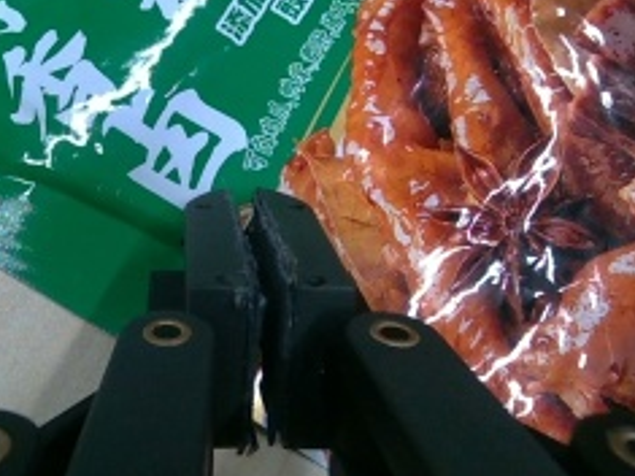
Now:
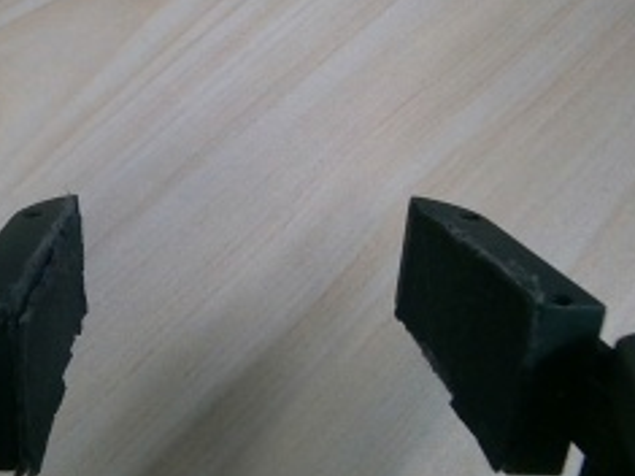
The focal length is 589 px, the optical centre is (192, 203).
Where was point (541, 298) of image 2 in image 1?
on the gripper
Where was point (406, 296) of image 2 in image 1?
on the gripper
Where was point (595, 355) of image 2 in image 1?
on the gripper
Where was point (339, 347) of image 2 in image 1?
out of view
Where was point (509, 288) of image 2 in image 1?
on the gripper
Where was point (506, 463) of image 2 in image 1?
on the gripper
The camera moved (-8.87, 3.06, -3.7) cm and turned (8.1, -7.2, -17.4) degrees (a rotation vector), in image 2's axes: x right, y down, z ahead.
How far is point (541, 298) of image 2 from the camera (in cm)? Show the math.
In image 1: it moves with the camera, so can't triangulate
Depth ≈ 6.8 cm
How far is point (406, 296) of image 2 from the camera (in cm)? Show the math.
In image 1: it moves with the camera, so can't triangulate
Depth ≈ 9.7 cm
